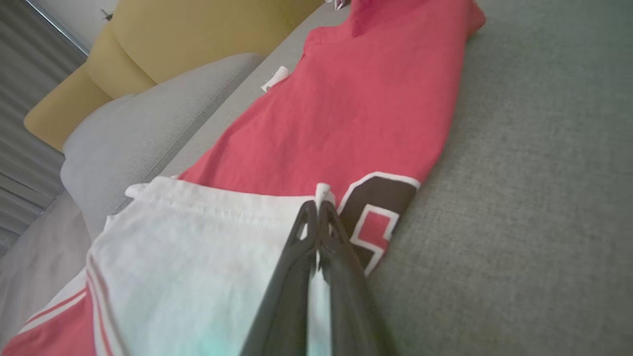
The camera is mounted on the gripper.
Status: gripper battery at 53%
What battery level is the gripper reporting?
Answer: The gripper battery is at 53%.
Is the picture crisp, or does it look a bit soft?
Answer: It looks a bit soft and hazy, with the gripper at the bottom especially blurry.
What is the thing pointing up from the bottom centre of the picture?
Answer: It is the robot's dark gripper, with its two narrow fingers coming together at the tip.
In this picture, how far from the camera is the garment at pixel (346, 113)? (in inches) Round it.
Answer: roughly 5 inches
Please tell me the depth of the surface at (77, 117) as seen from the camera. (in inches) Round it.
Answer: roughly 78 inches
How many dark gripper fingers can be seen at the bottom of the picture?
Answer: There are two dark gripper fingers.
How far off is the surface at (218, 156) from whoever took this picture? (in inches) Round it.
Answer: roughly 6 inches
